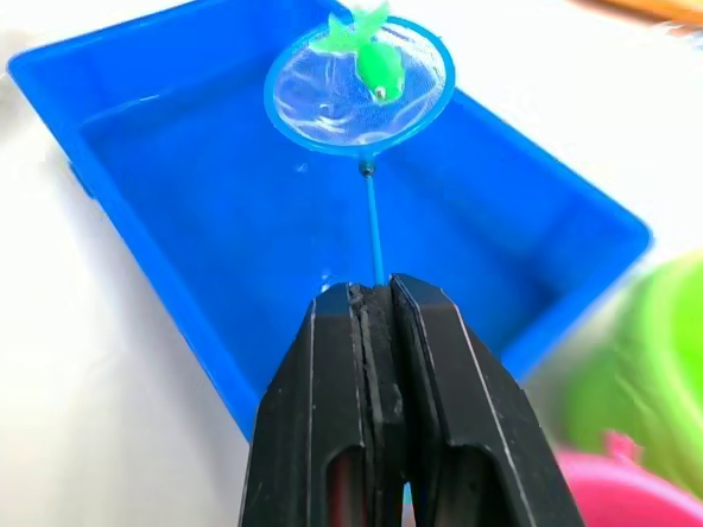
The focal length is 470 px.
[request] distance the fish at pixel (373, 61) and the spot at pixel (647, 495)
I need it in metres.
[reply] 0.170 m
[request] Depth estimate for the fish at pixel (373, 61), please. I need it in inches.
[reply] 6.9 in
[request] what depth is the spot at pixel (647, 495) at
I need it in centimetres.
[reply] 13.6 cm
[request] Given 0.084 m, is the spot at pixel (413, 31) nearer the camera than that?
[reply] No
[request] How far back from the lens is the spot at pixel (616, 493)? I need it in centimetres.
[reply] 13.7 cm
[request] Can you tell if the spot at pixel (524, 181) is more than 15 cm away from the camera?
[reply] Yes
